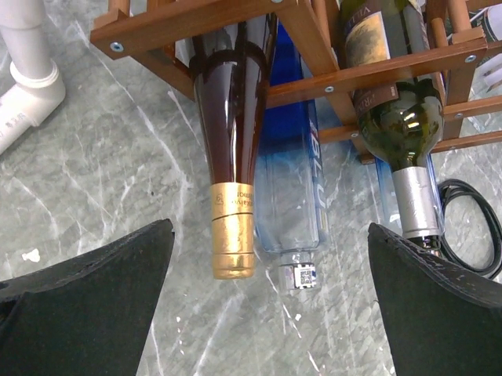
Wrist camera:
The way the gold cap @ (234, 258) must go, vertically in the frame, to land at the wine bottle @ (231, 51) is up.
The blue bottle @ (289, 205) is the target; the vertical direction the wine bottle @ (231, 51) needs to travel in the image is down.
